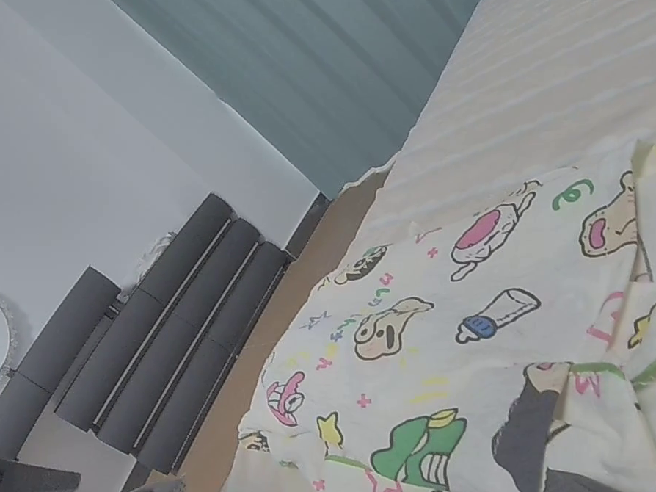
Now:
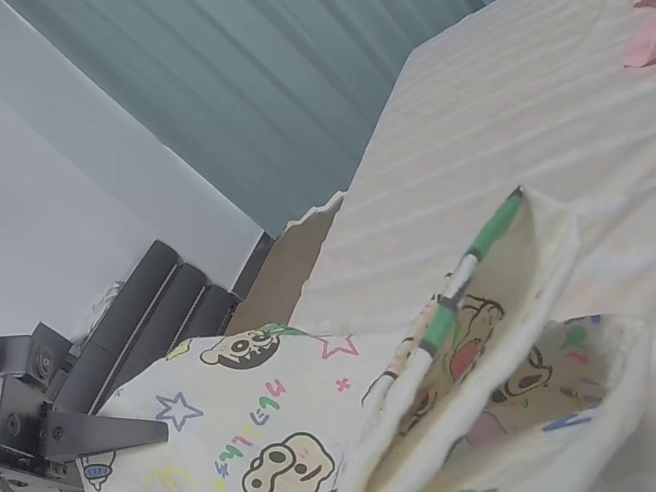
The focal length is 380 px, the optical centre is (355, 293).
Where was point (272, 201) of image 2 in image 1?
[329, 159]
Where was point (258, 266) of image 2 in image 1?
[312, 227]
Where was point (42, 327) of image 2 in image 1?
[91, 271]
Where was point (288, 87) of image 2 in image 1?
[351, 40]
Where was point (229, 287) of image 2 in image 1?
[282, 245]
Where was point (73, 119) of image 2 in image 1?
[132, 71]
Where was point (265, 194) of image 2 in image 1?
[322, 152]
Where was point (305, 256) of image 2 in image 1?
[362, 214]
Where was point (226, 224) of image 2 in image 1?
[282, 182]
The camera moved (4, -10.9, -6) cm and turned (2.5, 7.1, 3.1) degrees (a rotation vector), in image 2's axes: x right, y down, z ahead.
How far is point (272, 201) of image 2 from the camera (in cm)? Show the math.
In image 1: (329, 159)
Lens distortion: small
Without the rotation = (329, 159) rotated by (-2.5, -7.1, -3.1) degrees = (275, 178)
Disparity in y = 178 - 201 = -23 px
Pixels from centre = 178 - 293 = -115 px
Depth = (focal length * move down - pixels from centre * move ahead) / disparity = (380 * (-10.9) - (-115) * (-6)) / (-23) = (-4142 - 690) / (-23) = -4832 / (-23) = 210.1 cm
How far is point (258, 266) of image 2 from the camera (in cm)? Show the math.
In image 1: (312, 227)
Lens distortion: small
Without the rotation = (312, 227) rotated by (-2.5, -7.1, -3.1) degrees = (261, 246)
Disparity in y = 246 - 266 = -20 px
Pixels from centre = 246 - 293 = -47 px
Depth = (focal length * move down - pixels from centre * move ahead) / disparity = (380 * (-10.9) - (-47) * (-6)) / (-20) = (-4142 - 282) / (-20) = -4424 / (-20) = 221.2 cm
